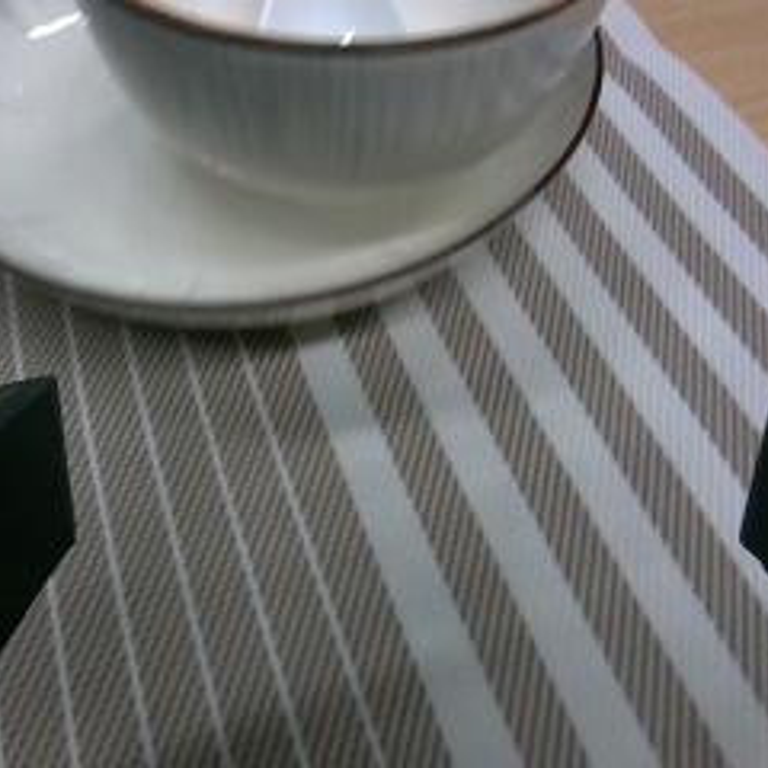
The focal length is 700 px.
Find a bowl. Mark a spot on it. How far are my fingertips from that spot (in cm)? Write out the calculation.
Where the fingertips would meet: at (401, 430), depth ≈ 11.4 cm
Bowl: at (334, 94), depth ≈ 11.5 cm
Forward = object depth − fingertip depth = 11.5 − 11.4 = 0.1 cm
Right of the fingertips ≈ -1.1 cm
Down from the fingertips ≈ -5.6 cm
Distance = √(forward² + right² + down²) = √(0.1² + (-1.1)² + (-5.6)²) = 5.7 cm
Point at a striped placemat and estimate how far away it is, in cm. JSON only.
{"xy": [369, 481], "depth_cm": 14.9}
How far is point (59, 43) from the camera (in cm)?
21.1
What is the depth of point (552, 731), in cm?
12.4
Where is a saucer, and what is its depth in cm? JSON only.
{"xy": [65, 209], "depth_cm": 18.0}
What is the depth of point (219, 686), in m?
0.128
